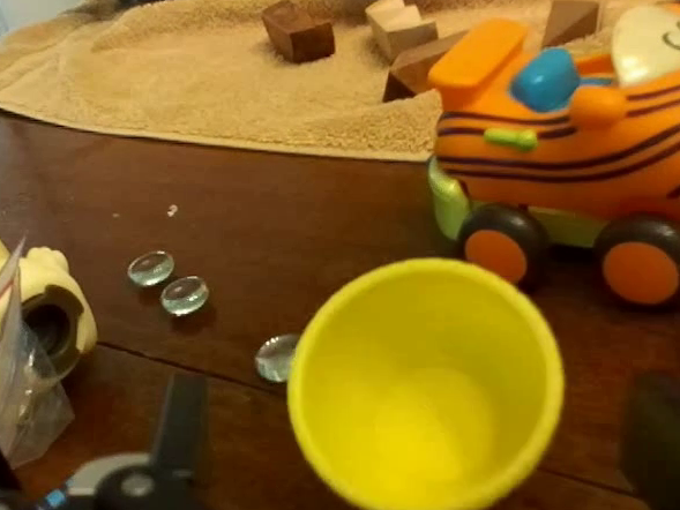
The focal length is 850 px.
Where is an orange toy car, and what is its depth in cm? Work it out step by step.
Position in the image: (657, 154)
Endpoints: (642, 6), (642, 305)
Apparent size = 305 - 6 = 299 px
Physical size ≈ 8.7 cm
Depth = focal length × physical size / apparent size = 850 × 8.7 / 299 = 24.7 cm
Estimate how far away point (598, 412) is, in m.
0.21
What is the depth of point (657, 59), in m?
0.24
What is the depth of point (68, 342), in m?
0.28
